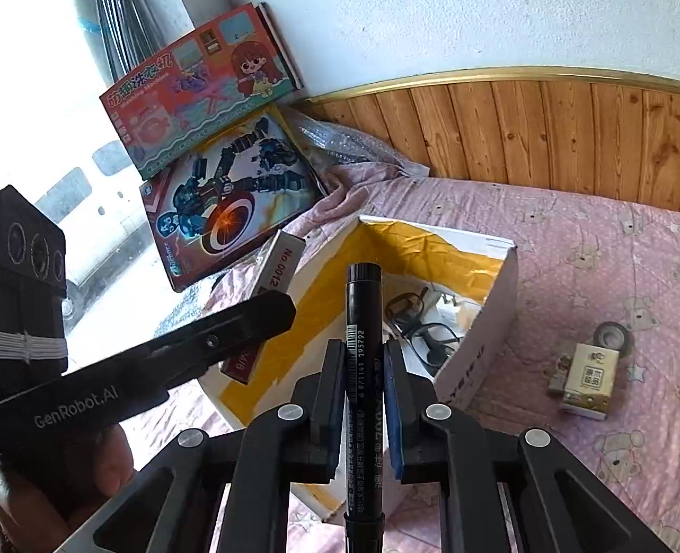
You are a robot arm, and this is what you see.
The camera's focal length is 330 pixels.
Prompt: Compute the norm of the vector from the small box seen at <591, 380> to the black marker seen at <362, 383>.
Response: 28.1 centimetres

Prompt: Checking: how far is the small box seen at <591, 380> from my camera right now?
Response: 24.0 centimetres

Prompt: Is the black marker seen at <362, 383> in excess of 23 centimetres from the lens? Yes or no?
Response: no

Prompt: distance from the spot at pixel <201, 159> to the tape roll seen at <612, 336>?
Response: 90.0 centimetres

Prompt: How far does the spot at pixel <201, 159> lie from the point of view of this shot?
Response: 74.6 centimetres

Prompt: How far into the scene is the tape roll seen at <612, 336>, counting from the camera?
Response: 27.4 centimetres

